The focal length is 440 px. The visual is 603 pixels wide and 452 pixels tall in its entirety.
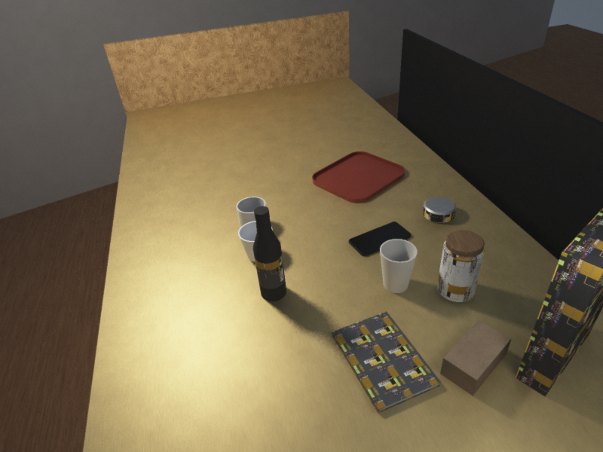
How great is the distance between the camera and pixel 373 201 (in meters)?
1.29

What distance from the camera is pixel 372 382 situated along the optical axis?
31.65 inches

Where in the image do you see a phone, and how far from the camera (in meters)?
[378, 237], 1.143 meters

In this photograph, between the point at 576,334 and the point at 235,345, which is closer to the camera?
the point at 576,334

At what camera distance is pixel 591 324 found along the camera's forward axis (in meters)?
0.81

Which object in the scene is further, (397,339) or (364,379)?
(397,339)

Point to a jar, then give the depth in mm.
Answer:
(460,265), 891 mm

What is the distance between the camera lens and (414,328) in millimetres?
911

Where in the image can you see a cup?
[397, 270]

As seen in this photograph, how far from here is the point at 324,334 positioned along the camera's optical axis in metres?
0.91

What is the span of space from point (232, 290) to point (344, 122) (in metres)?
0.97

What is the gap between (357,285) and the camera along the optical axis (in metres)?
1.02

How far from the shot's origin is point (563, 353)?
70.1 centimetres

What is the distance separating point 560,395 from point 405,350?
10.61 inches

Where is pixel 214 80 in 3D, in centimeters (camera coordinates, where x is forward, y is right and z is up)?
(203.0, -40.0, 67.1)

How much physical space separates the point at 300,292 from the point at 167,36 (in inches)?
55.44

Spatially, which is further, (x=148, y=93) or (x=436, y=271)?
(x=148, y=93)

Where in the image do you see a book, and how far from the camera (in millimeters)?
[384,361], 837 millimeters

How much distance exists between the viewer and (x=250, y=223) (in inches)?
44.11

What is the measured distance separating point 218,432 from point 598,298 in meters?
0.66

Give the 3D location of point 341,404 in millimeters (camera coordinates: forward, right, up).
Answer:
(787, 72, -318)
